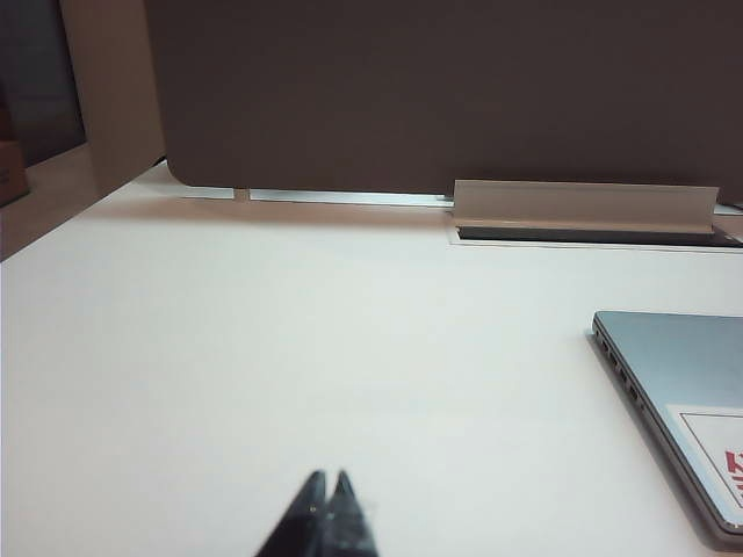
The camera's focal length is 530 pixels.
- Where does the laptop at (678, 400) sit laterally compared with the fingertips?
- right by 0.207 m
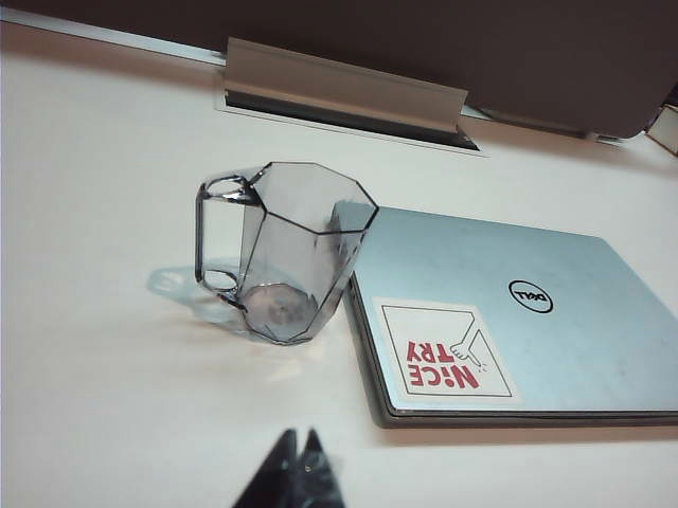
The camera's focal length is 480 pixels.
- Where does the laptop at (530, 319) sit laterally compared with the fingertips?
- right by 0.154 m
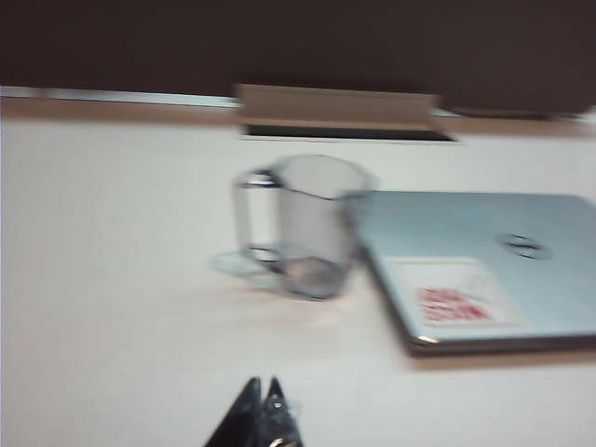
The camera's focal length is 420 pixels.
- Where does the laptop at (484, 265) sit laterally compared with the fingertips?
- right by 0.171 m
